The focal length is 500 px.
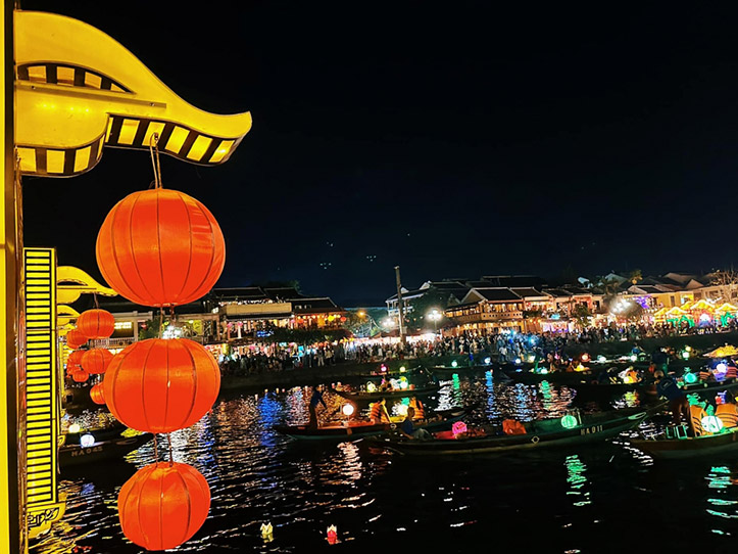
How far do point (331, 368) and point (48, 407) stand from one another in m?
37.4

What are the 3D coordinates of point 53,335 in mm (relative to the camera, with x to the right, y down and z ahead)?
(-4671, 871, 7515)

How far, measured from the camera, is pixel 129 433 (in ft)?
65.4

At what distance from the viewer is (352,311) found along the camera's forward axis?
71.2 m

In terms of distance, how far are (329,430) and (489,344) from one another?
3359cm

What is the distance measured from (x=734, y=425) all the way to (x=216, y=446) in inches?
739

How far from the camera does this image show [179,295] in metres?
4.11

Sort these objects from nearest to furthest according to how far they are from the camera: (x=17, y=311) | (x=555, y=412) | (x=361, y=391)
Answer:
(x=17, y=311), (x=555, y=412), (x=361, y=391)

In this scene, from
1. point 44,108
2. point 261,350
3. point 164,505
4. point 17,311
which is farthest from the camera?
point 261,350

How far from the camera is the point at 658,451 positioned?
14.1m

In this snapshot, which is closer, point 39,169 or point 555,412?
point 39,169

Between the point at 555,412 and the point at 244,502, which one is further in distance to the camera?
the point at 555,412

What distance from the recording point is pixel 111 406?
4.17 m

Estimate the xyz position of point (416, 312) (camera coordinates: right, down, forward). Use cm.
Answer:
(688, 505, 7178)

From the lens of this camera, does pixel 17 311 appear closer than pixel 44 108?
Yes

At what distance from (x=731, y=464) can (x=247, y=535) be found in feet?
43.6

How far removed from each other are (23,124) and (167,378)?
206cm

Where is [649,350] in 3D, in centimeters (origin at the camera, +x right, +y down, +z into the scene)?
(2839, 739, 5035)

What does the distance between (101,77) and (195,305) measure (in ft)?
174

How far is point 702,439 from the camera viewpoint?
14011mm

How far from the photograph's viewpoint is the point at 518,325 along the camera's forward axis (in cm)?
6396

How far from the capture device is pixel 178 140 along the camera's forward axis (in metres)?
4.19

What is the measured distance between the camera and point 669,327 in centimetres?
5617
